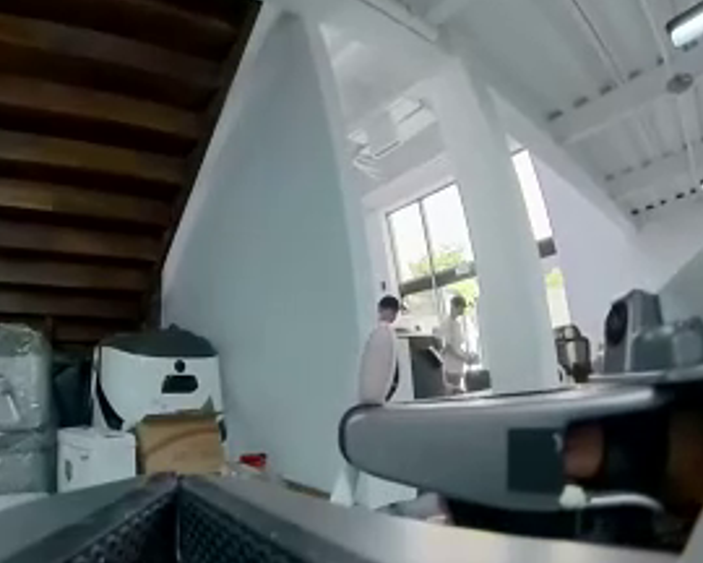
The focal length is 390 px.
Operator: Nearer to camera: the point at 149,82, or the point at 441,27?
Robot: The point at 149,82.
Operator: distance camera the point at 201,32
Robot: Approximately 1.54 meters.
Operator: What is the distance between the camera and the point at 32,285?
Robot: Approximately 1.84 meters.
Operator: As seen in the photo, which lies farther from the camera: the point at 506,301 or the point at 74,69?
Robot: The point at 506,301.
Operator: Work out how far the point at 55,204 is from the point at 32,285.
Robot: Approximately 0.65 meters.
